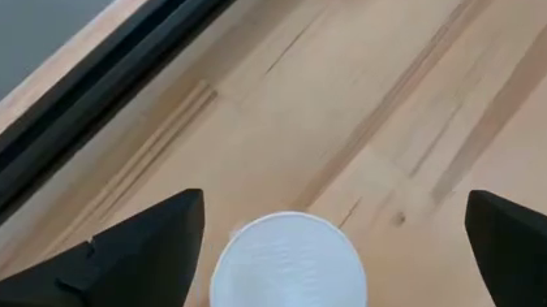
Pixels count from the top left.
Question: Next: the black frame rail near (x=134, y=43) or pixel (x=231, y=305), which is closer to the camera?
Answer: Pixel (x=231, y=305) is nearer.

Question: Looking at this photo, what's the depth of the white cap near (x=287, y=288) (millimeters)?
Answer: 120 millimeters from the camera.

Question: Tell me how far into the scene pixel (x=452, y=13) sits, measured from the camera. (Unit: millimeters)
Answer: 205 millimeters.

